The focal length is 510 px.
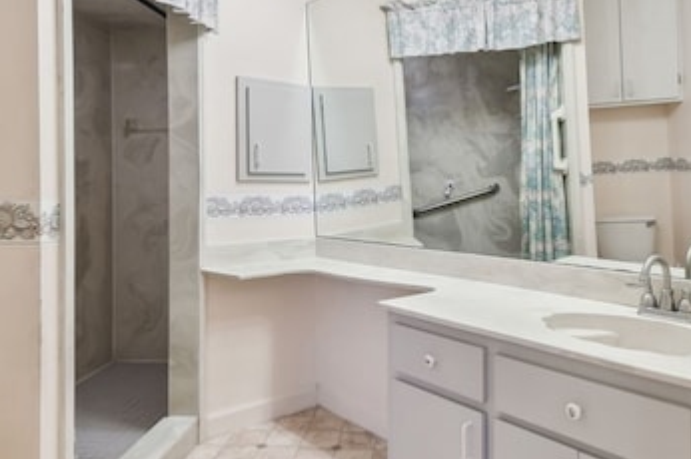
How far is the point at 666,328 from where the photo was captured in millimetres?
1283

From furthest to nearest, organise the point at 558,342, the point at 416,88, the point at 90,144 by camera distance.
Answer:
the point at 90,144 > the point at 416,88 > the point at 558,342

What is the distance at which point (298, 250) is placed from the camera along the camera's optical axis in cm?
264

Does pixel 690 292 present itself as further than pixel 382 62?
No

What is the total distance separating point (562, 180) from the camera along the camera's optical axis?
5.40 feet

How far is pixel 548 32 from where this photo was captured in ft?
5.34

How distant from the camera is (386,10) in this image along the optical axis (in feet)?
7.20

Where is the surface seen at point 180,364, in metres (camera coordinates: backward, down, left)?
(-2.46, 0.60, 0.73)

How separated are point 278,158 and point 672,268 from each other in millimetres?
1791

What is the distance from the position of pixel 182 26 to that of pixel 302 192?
957 millimetres

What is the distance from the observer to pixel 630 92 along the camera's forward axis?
1.44 meters

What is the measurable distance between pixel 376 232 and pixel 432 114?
0.63 meters

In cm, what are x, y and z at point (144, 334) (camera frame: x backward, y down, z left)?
(-360, 67, 130)

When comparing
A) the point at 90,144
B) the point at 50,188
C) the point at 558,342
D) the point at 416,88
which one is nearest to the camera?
the point at 558,342

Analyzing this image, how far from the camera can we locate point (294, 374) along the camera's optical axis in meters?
2.74

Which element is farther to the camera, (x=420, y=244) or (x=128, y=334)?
(x=128, y=334)

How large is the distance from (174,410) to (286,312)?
0.65m

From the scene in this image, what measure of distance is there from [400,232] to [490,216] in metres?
0.50

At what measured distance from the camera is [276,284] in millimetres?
2633

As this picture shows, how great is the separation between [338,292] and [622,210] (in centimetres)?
147

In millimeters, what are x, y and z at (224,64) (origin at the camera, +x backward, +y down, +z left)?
(-2380, -782, 554)

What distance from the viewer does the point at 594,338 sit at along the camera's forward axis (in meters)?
1.40
